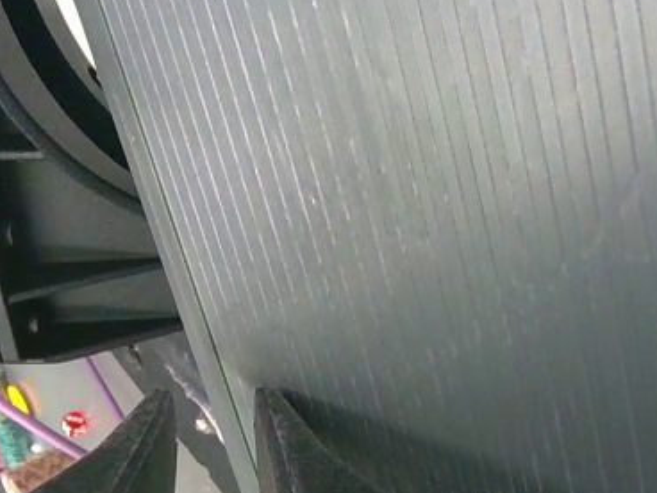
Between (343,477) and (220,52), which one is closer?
(343,477)

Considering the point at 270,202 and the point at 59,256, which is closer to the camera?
the point at 270,202

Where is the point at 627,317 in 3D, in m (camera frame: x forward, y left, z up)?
(0.083, -0.034, -0.008)

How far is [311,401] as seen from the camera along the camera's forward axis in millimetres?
132

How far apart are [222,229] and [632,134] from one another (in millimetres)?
78

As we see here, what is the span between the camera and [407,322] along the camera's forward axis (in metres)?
0.108

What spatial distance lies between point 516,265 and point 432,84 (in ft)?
0.081

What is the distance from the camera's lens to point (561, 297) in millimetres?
88

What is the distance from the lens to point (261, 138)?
0.118 m

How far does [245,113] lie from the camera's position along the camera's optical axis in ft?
0.388

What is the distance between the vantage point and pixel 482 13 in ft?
0.268

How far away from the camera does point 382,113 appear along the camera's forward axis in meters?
0.098

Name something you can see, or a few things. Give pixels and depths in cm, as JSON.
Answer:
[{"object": "ribbed lid", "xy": [474, 145], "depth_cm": 8.9}]

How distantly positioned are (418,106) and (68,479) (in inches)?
2.65

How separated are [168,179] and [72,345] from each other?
7.6 centimetres

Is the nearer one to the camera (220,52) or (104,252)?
(220,52)

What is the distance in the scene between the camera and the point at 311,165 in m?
0.112

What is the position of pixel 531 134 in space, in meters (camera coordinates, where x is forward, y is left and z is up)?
(0.083, -0.023, 0.012)
